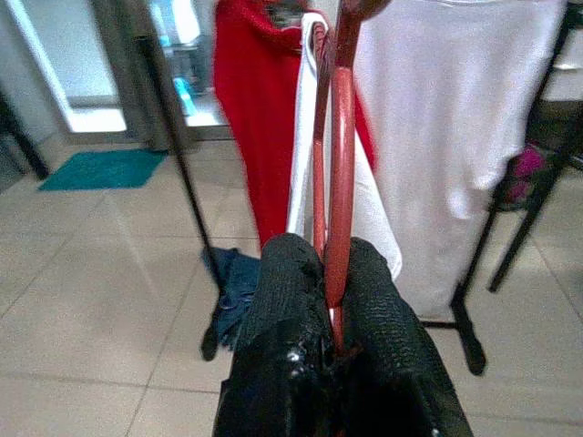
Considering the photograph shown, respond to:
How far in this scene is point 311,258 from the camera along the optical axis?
0.254 feet

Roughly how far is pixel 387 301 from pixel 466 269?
92.3 centimetres

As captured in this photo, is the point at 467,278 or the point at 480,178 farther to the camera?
the point at 467,278

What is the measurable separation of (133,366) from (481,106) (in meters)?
0.99

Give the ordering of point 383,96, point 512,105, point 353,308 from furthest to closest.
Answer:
point 383,96
point 512,105
point 353,308

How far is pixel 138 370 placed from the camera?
0.95 metres

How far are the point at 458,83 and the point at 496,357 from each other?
0.69 metres

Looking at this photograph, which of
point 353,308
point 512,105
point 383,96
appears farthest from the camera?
point 383,96

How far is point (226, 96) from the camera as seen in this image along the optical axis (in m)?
0.78

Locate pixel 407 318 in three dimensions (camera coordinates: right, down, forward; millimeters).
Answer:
(20, 18, 64)

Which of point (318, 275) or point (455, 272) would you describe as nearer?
point (318, 275)

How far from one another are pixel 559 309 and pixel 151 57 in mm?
1164

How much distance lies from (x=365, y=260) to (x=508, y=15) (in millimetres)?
583

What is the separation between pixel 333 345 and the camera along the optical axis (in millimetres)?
63

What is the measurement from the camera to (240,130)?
2.584ft

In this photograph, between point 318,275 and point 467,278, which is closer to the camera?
point 318,275

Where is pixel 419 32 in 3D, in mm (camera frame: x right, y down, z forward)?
(210, -300, 601)

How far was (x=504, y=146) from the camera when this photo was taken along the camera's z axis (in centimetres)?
56.0

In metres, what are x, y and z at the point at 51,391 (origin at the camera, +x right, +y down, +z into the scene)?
(-0.611, 0.449, 0.929)

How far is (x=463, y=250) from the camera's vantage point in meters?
0.78

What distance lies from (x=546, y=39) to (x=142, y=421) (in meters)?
1.07

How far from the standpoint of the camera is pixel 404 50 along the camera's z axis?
63.3 cm

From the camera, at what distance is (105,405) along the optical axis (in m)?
0.89
